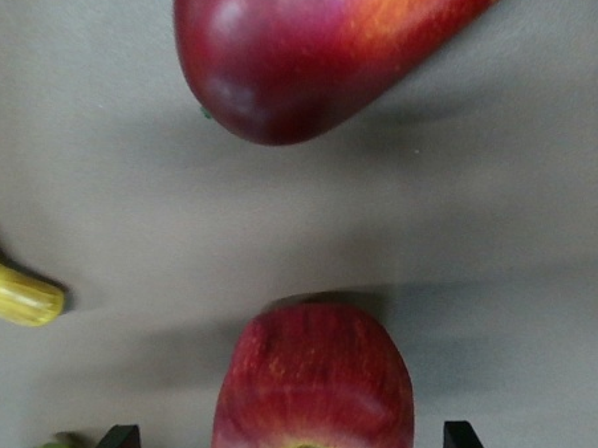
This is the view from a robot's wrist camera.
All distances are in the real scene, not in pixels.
(1) how far is it pixel 542,390 to pixel 227,141
Roughly is fine.
Solution: 6 in
(2) Does the gap between the lens and pixel 1,430 exceed 5 in? (Y/N)
Solution: Y
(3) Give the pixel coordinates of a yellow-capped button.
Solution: This image doesn't seem to have a yellow-capped button in it.
